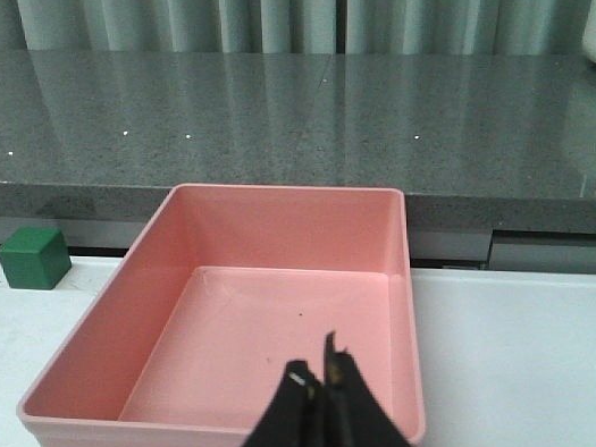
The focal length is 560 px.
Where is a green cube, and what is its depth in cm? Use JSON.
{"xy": [33, 258], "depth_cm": 58.4}
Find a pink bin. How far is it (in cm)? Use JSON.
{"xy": [232, 286], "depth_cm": 59.8}
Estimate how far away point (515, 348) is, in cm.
51.4
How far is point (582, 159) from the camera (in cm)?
65.1
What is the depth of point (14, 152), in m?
0.690
